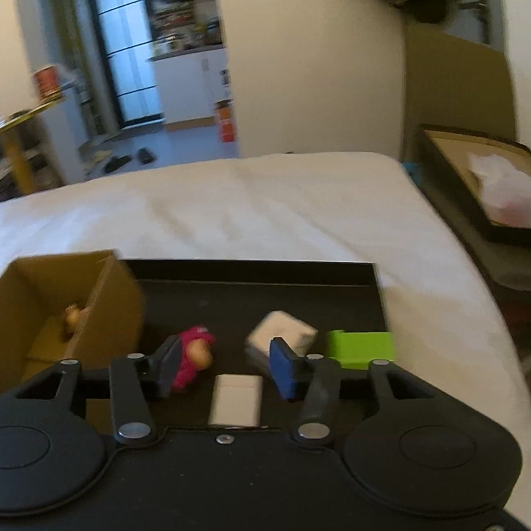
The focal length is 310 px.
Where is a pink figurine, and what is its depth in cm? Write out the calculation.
Pixel: (197, 342)
Edges: (190, 383), (198, 325)
Apparent size = sqrt((198 - 190)^2 + (383 - 325)^2) = 59 px
Actual size ≈ 5.2 cm
Depth = focal length * actual size / apparent size = 310 * 5.2 / 59 = 27.3 cm
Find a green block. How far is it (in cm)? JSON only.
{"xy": [353, 349], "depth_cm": 21.2}
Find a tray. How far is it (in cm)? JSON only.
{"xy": [226, 295], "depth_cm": 33.0}
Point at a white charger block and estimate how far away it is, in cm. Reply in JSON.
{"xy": [278, 323], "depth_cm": 24.5}
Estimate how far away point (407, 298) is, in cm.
28.9
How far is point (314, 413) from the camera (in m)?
0.062
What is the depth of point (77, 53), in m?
2.238
